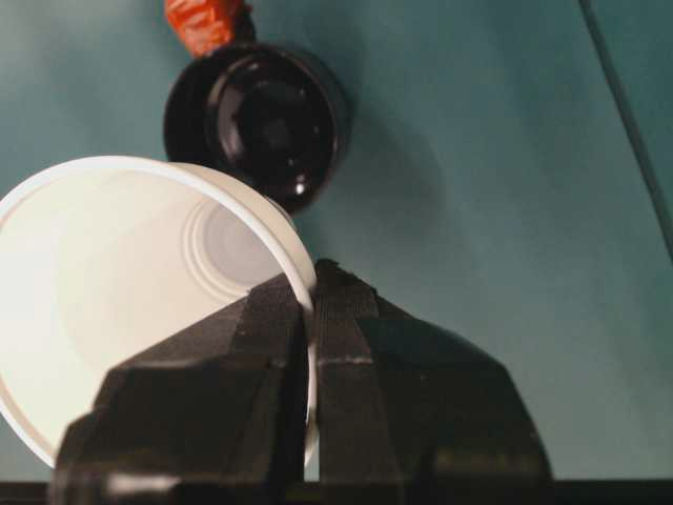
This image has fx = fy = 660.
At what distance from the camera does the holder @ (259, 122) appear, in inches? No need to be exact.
12 in

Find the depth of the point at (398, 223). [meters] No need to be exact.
0.34 m

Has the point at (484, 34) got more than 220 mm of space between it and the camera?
yes

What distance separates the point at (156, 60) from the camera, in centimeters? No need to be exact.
33 cm

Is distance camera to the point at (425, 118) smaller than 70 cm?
yes

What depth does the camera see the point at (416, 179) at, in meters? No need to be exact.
0.33 m

